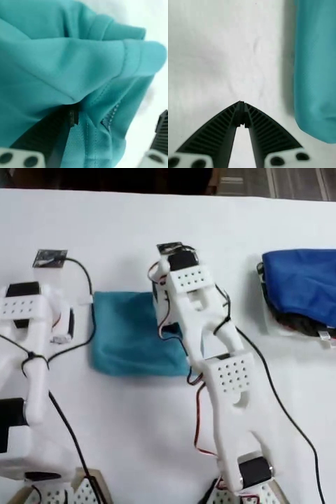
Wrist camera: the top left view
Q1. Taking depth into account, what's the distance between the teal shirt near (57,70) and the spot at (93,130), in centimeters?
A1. 5.9 cm.

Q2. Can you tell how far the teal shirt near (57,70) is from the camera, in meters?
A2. 0.101 m.

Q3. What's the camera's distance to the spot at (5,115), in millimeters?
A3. 123 mm.

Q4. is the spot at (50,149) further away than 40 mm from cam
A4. Yes.

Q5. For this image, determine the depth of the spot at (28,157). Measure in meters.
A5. 0.072 m.

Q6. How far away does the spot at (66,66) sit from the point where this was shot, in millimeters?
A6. 101 mm.

